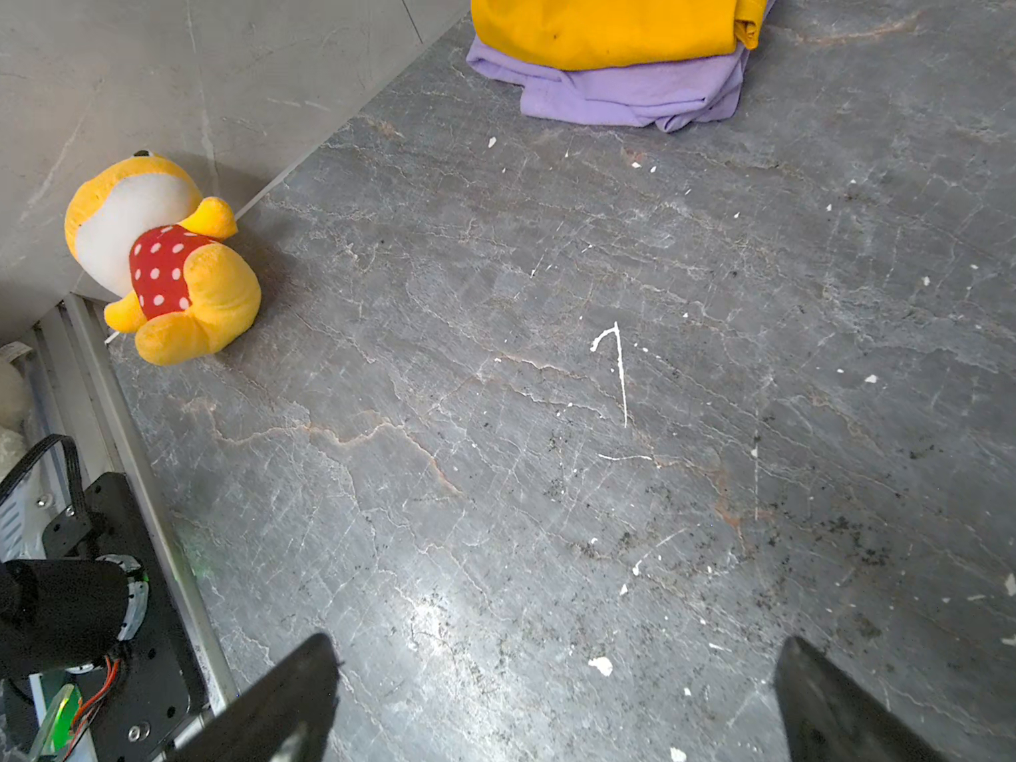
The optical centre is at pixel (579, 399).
(1) Using a camera-centered coordinate system with x forward, y left, z up, where is the yellow plush toy, in mm?
Solution: (350, 330, 123)
